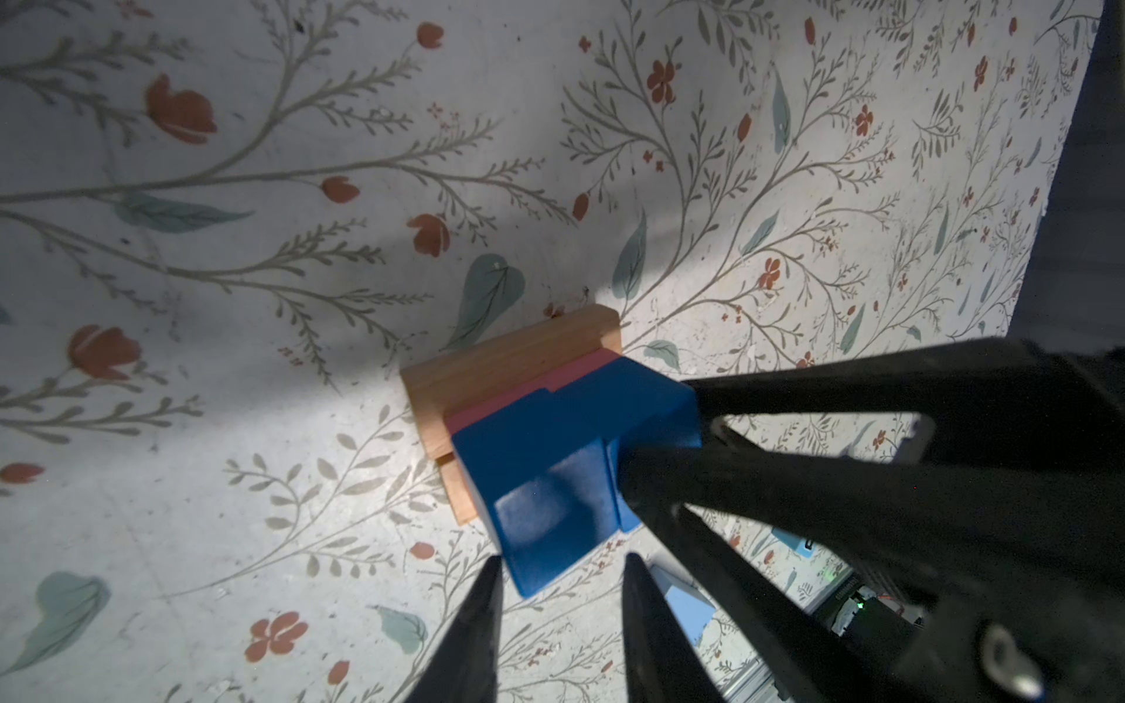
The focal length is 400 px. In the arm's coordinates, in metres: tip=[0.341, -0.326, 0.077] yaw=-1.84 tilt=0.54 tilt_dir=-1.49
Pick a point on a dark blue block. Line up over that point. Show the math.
Dark blue block: pixel (533, 452)
Where the gripper would land: (557, 576)
Error right in the image ≈ -0.002 m
Error up in the image ≈ 0.029 m
Image right, in the arm's axes = (cos(yaw), sin(yaw)) = (cos(-1.84), sin(-1.84)) = (-0.266, -0.964)
Image up, in the arm's axes = (-sin(yaw), cos(yaw)) = (0.964, -0.266)
Move = error right × image right + error up × image up = -0.002 × (-0.266, -0.964) + 0.029 × (0.964, -0.266) = (0.028, -0.006) m
Target = tip + move = (0.341, -0.326) + (0.028, -0.006) = (0.369, -0.332) m
Distance to move = √(0.028² + (-0.006)²) = 0.029 m
Already lined up (within 0.02 m)? 0.029 ≥ 0.02, so no
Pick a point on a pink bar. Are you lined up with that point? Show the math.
Pink bar: pixel (595, 359)
Where the gripper would land: (557, 576)
Error right in the image ≈ 0.036 m
Error up in the image ≈ 0.036 m
Image right, in the arm's axes = (cos(yaw), sin(yaw)) = (cos(-1.84), sin(-1.84)) = (-0.266, -0.964)
Image up, in the arm's axes = (-sin(yaw), cos(yaw)) = (0.964, -0.266)
Move = error right × image right + error up × image up = 0.036 × (-0.266, -0.964) + 0.036 × (0.964, -0.266) = (0.025, -0.044) m
Target = tip + move = (0.341, -0.326) + (0.025, -0.044) = (0.366, -0.370) m
Distance to move = √(0.025² + (-0.044)²) = 0.051 m
Lined up (within 0.02 m)? 0.051 ≥ 0.02, so no
